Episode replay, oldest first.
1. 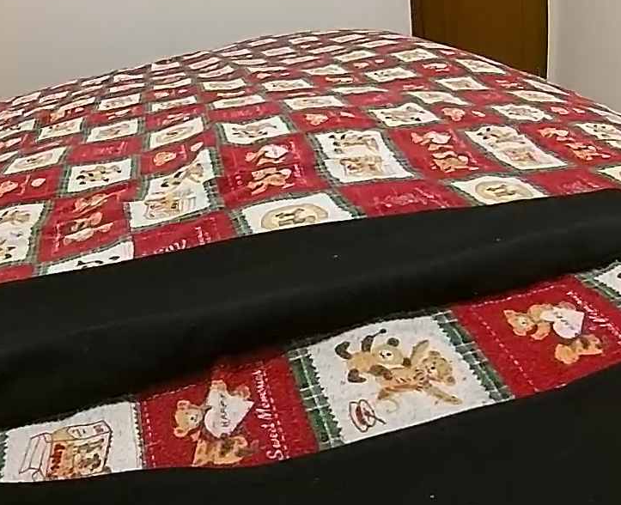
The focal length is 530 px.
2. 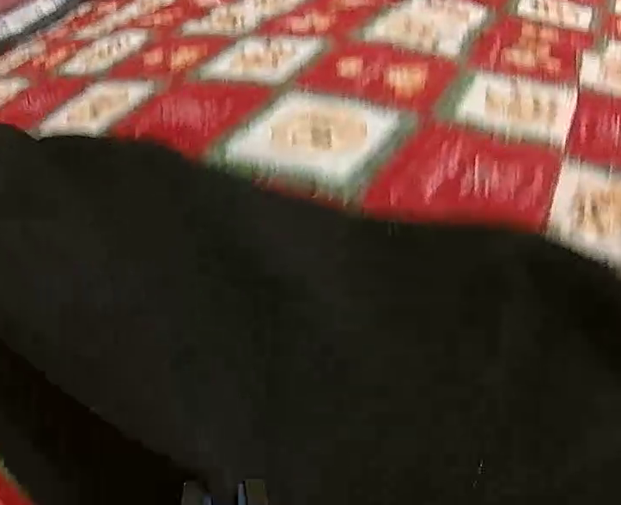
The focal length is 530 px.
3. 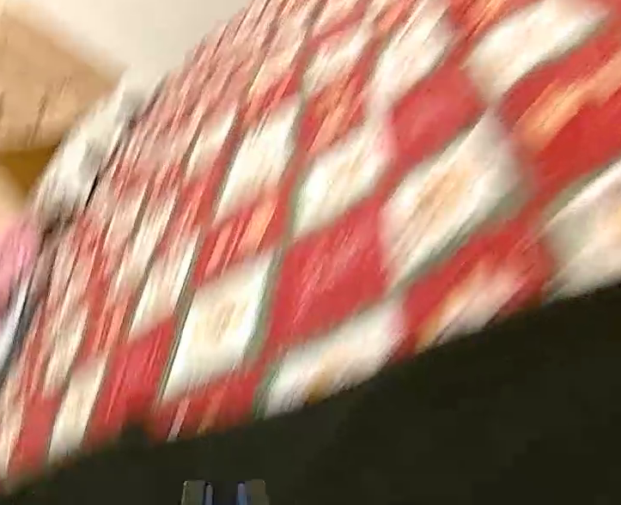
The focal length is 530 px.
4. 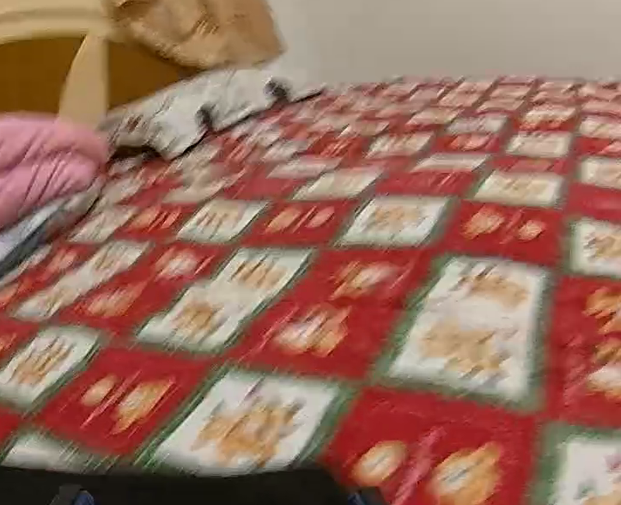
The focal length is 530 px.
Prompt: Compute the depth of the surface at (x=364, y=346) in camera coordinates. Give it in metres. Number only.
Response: 0.302

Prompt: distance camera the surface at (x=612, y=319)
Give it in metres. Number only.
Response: 0.290

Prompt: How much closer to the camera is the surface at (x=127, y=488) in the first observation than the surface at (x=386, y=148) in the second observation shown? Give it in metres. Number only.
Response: 0.094

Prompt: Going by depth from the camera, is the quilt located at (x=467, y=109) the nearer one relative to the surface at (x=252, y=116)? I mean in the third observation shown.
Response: Yes

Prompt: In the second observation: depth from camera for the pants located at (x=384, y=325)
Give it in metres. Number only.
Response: 0.174

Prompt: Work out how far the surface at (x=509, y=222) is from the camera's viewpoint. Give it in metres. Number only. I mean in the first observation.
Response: 0.366

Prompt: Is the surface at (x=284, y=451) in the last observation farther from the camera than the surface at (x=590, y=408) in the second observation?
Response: Yes

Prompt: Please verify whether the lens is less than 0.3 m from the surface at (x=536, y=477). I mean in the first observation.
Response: Yes

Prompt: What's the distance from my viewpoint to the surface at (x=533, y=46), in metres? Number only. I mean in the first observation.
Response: 2.587

